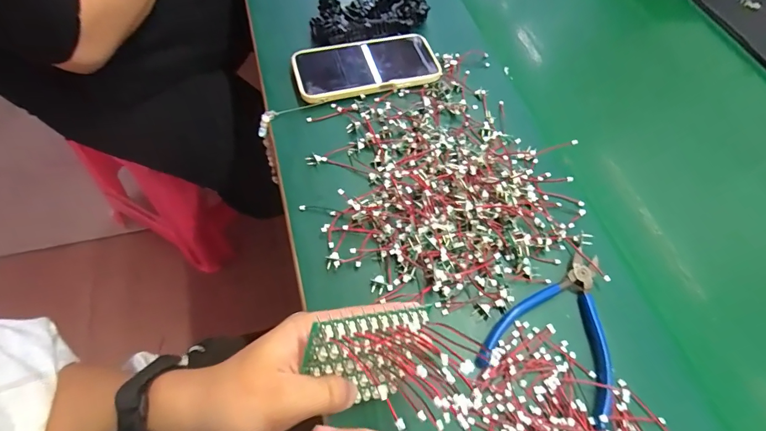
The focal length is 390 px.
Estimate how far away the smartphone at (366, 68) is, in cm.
45.5
